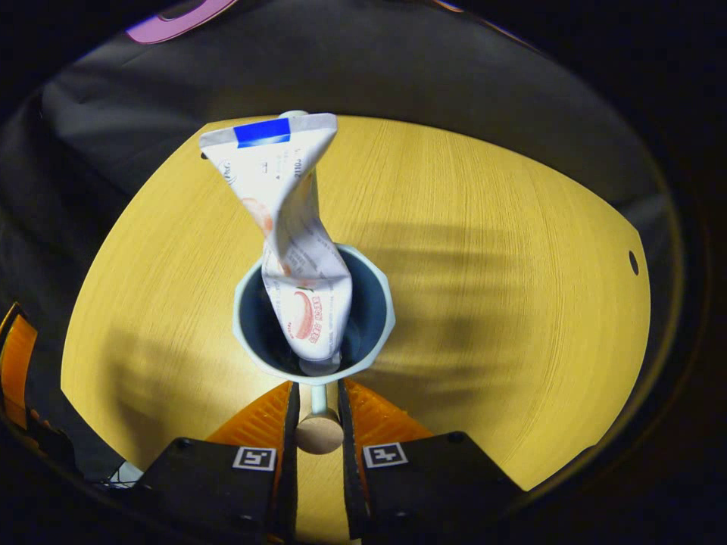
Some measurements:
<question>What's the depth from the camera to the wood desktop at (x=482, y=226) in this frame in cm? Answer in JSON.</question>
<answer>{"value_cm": 30}</answer>
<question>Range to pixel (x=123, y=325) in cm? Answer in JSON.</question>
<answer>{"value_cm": 22}</answer>
